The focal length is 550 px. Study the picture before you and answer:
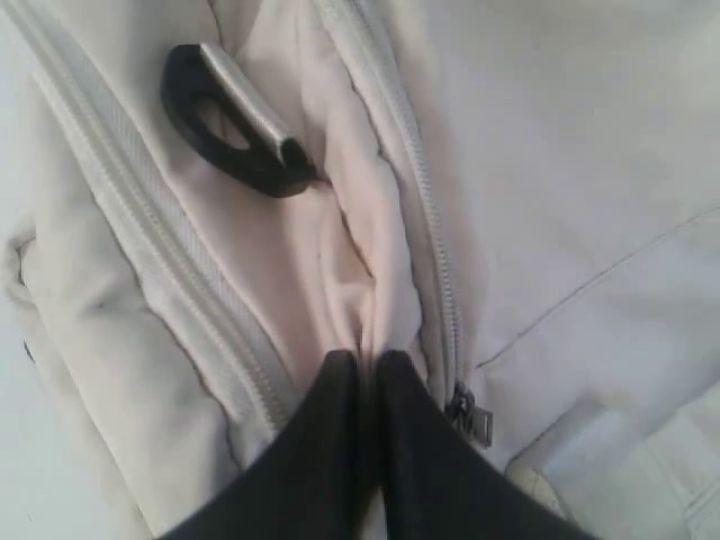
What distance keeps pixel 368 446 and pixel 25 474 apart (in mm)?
202

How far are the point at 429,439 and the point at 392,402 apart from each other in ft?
0.040

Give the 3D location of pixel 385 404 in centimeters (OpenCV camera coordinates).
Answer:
(0.5, 2.7, 9.4)

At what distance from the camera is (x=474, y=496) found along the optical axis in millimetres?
67

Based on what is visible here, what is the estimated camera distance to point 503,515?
0.207 feet

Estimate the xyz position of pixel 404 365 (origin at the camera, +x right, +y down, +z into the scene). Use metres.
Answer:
(0.009, 0.023, 0.108)

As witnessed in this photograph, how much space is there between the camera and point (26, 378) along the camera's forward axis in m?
0.246

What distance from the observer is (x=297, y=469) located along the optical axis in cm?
7.4

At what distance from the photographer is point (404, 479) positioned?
0.238 feet

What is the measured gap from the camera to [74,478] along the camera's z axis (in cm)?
23.6

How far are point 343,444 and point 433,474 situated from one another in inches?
0.60

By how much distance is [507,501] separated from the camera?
2.63 inches

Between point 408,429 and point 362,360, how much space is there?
0.100 ft

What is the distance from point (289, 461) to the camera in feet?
0.251

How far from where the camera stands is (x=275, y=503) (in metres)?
0.066

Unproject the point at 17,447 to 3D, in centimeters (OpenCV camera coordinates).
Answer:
(-14.5, 8.6, 23.8)
